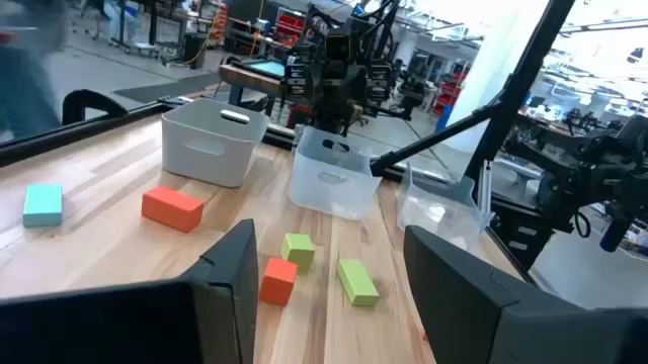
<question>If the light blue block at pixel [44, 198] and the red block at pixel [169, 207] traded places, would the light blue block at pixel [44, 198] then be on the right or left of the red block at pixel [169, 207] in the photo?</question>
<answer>right</answer>
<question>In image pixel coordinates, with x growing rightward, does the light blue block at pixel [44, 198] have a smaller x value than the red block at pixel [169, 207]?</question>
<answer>yes</answer>
